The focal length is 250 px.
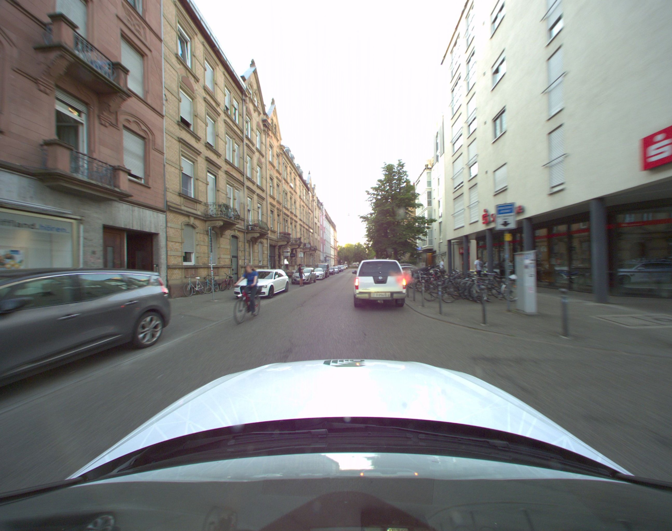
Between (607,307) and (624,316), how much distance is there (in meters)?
1.01

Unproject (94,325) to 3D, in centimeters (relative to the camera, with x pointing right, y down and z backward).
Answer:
(-407, 100, -416)

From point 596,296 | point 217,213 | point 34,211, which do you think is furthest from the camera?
point 217,213

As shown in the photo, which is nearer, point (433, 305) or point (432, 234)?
point (433, 305)

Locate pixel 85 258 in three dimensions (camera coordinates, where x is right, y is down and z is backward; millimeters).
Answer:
(-8379, -187, -8272)

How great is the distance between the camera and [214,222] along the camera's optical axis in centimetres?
1489

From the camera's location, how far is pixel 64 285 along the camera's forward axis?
4008 millimetres

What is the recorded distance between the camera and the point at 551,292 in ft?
32.7

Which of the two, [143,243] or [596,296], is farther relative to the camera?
[143,243]

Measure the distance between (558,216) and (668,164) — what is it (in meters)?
5.80

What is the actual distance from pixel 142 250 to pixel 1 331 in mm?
9819

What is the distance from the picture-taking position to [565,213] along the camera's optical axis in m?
10.7

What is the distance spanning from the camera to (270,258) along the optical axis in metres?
26.7

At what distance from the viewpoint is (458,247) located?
27.0 meters

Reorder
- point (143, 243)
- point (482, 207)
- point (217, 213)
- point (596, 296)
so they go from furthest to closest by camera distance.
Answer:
point (217, 213) → point (482, 207) → point (143, 243) → point (596, 296)

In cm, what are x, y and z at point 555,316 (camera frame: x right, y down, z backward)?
(536, 130, -627)

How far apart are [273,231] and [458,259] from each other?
2013 centimetres

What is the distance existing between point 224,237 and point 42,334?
1453cm

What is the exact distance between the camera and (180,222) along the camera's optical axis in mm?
12868

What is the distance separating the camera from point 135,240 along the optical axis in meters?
11.5

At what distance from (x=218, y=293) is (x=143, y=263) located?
402 centimetres

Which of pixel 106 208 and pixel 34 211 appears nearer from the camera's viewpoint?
pixel 34 211

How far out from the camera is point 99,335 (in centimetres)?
409
